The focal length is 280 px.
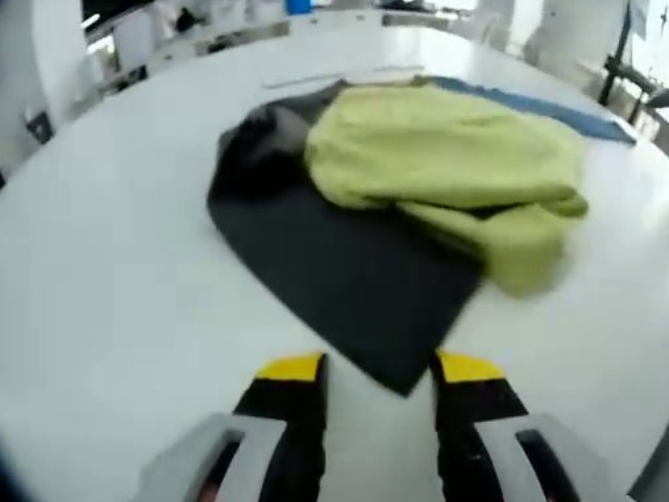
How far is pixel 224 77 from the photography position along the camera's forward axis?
0.45 metres

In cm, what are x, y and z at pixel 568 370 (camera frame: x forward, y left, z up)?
(9.8, -11.8, -6.7)

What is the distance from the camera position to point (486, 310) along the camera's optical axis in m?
0.13

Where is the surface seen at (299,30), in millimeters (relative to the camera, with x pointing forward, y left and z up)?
(1665, 346, 1676)

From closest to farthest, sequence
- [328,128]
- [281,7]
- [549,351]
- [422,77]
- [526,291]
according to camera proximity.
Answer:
[549,351] → [526,291] → [328,128] → [422,77] → [281,7]

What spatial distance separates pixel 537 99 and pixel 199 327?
538 mm

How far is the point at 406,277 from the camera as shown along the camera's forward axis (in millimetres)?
146

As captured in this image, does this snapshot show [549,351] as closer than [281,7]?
Yes

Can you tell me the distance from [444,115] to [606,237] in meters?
0.20

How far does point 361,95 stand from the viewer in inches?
11.31

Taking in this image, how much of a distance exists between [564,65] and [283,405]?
4.87 metres

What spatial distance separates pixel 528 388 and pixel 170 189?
0.30 meters

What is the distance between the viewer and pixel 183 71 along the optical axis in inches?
23.04

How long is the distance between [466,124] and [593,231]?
0.502 ft

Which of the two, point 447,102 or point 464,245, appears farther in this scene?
point 447,102

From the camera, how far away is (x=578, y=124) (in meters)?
0.28

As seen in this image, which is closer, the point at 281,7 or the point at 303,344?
the point at 303,344

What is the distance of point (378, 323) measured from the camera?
133 mm

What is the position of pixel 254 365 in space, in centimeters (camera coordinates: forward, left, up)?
(12.5, 4.0, -5.6)

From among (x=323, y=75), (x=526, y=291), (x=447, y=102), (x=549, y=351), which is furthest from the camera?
(x=323, y=75)

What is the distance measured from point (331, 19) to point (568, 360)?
2456 mm

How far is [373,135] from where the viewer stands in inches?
8.06

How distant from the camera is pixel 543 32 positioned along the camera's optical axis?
91.52 inches
